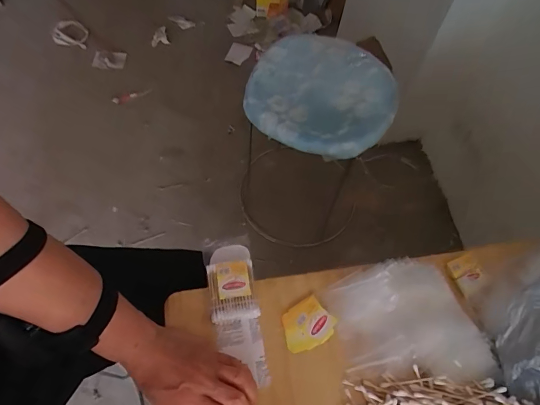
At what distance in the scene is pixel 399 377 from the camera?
0.427 meters

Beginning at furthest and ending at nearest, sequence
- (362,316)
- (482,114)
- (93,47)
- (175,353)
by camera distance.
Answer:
(93,47), (482,114), (362,316), (175,353)

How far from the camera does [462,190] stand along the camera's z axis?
3.980 ft

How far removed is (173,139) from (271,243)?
451 millimetres

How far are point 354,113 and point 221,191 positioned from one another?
1.638 feet

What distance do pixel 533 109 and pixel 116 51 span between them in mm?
1263

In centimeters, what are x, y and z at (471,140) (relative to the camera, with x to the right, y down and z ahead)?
(57.1, -17.4, 109.0)

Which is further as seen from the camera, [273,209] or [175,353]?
[273,209]

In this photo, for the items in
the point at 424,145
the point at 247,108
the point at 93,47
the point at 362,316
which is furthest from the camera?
the point at 93,47

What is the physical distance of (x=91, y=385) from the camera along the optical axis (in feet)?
2.743

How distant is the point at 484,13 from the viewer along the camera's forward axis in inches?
31.15

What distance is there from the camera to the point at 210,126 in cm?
120.9

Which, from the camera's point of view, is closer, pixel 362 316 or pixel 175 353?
pixel 175 353

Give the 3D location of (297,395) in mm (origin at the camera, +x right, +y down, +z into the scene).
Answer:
(31, 215, 426)

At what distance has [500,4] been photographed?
0.766 m

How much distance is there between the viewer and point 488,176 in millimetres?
1144

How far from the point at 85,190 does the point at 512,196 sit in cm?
123.7

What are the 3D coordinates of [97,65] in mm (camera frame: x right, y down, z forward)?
(-581, -461, 1307)

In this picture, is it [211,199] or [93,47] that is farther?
[93,47]

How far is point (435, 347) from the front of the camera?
1.383 ft

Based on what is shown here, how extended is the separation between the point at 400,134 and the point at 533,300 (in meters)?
0.832

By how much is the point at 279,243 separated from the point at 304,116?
0.448 meters

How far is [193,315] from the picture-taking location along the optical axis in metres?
0.456
